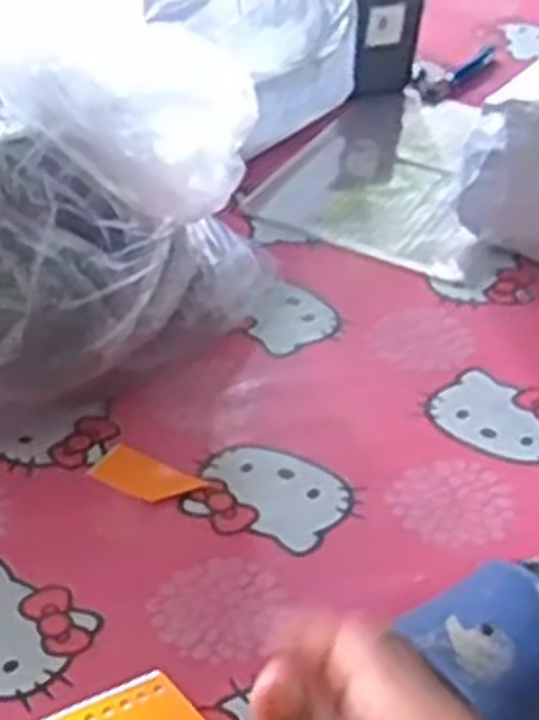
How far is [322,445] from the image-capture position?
2.076 ft

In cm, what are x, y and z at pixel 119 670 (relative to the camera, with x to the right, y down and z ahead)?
(-6.8, 14.2, 49.6)

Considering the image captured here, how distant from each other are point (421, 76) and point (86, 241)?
535 millimetres

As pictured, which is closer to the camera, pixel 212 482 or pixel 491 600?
pixel 491 600

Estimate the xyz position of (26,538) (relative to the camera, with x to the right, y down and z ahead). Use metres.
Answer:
(-0.123, 0.091, 0.552)

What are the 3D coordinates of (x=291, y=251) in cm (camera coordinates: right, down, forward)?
(1.3, -7.2, 77.4)

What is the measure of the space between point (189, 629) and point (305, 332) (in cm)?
25.5

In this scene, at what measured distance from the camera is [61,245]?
55.7cm

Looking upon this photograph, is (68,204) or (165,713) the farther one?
(68,204)

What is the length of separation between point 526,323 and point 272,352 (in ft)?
0.552

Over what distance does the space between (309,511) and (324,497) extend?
13mm

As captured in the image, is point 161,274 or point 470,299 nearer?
point 161,274

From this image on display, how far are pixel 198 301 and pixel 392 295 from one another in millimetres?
152

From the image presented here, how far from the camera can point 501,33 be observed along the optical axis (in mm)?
1111

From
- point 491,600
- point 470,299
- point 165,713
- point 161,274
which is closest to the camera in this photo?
point 165,713

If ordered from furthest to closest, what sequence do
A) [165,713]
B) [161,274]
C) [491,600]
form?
[161,274], [491,600], [165,713]

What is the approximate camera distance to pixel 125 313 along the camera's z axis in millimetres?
585

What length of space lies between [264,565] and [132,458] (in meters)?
0.102

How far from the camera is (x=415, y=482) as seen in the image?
0.612 m

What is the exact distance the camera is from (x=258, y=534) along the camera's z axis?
0.572 metres

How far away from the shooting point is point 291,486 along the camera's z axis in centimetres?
60.3

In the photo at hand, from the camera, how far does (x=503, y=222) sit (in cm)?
78.9

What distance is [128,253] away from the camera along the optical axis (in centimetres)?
59.4
